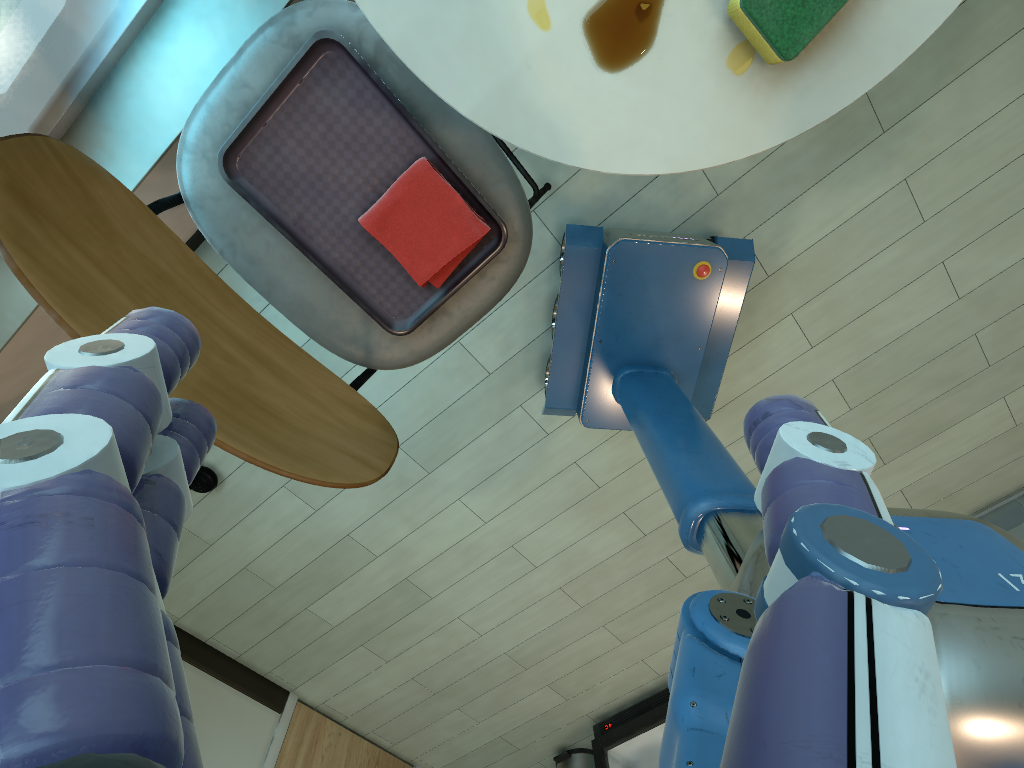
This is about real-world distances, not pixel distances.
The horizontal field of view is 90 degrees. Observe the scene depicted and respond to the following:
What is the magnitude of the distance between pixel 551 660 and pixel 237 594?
1418mm

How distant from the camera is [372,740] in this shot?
2.637m

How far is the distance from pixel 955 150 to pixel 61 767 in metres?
2.058

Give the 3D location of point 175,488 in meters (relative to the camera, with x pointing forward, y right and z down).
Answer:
(0.101, -0.066, 0.021)

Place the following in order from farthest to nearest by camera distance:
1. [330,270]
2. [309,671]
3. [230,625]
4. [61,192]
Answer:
[309,671] → [230,625] → [330,270] → [61,192]

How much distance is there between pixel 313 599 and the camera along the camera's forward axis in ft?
7.154

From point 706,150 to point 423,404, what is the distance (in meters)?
1.430

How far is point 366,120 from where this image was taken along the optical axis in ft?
2.507

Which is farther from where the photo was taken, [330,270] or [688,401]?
[688,401]

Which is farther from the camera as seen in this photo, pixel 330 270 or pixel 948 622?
pixel 330 270

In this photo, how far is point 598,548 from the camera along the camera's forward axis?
82.81 inches

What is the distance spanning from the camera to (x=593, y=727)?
2.579m

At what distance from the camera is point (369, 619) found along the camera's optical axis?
224.5 cm

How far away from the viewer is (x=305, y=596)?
2.171 m

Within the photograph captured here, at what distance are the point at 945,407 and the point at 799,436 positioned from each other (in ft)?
7.561

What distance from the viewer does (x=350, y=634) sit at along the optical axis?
2.283m

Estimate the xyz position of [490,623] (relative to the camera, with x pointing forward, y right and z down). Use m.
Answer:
(2.280, -0.095, 1.061)

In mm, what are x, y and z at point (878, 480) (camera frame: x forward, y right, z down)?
(1993, 1420, 374)

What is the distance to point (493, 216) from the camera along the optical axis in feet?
2.670

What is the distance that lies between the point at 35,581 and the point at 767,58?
542mm

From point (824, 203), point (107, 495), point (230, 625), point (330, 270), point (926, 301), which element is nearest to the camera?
point (107, 495)

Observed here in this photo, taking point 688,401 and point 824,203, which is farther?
point 824,203

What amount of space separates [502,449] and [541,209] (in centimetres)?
84.4
